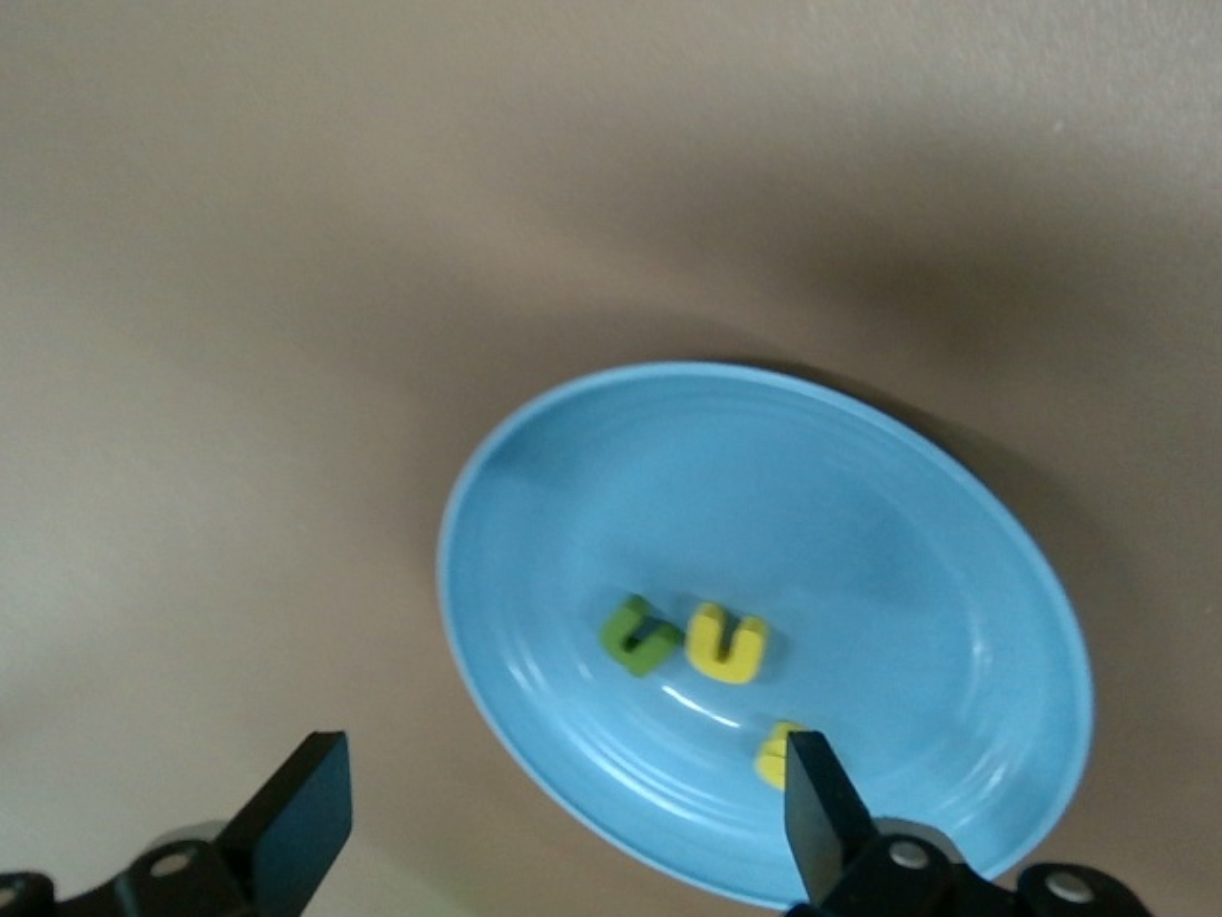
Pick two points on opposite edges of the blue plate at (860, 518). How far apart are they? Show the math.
True size ≈ 19.1 cm
Opposite edges: (471, 462), (1060, 816)
Size in the image = √((1060 - 471)² + (816 - 462)²) = 687 px
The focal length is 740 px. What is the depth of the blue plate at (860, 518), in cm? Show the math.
Depth = focal length × true size / size in the image = 740 × 19.1 / 687 = 20.6 cm
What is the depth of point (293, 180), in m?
0.24
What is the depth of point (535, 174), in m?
0.20
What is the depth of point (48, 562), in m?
0.40
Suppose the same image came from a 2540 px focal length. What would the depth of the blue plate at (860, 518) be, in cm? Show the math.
Depth = focal length × true size / size in the image = 2540 × 19.1 / 687 = 70.6 cm
